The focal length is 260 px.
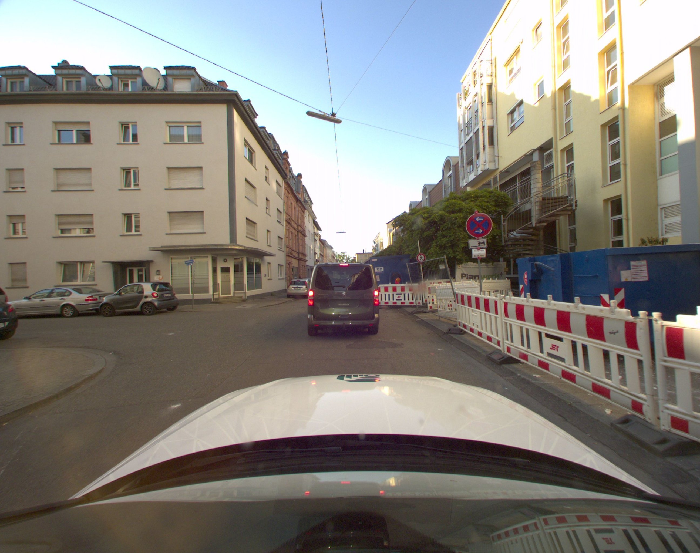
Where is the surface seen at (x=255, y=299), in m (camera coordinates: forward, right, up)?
(18.86, -7.16, -1.75)

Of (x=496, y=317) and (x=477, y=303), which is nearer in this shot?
(x=496, y=317)

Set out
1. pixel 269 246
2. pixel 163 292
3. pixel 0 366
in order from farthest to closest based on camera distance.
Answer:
pixel 269 246, pixel 163 292, pixel 0 366

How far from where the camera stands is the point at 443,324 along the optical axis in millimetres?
7664

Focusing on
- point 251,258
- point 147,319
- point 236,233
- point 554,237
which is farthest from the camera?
point 251,258

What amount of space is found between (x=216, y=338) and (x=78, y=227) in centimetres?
1640

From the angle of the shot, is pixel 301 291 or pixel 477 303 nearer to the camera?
pixel 477 303

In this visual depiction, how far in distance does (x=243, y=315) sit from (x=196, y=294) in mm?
7058

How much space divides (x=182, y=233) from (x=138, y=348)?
11828 millimetres

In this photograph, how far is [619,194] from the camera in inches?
379

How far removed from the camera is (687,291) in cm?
378

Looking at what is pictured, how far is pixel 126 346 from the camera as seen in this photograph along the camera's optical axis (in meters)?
6.62

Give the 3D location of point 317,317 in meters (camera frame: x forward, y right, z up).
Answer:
(6.45, -0.91, -1.04)

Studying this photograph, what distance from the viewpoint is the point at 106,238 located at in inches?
617

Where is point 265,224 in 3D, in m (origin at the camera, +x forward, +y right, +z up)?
(22.12, -7.52, 4.21)

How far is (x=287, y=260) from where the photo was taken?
28620mm

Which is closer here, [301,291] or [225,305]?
[225,305]

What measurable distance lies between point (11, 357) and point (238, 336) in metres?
4.52

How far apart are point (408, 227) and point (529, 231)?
4.96 m

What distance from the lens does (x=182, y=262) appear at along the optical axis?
16042mm

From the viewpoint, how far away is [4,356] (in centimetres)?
578

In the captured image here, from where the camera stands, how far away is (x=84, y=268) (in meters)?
16.1

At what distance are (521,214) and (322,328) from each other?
1117cm
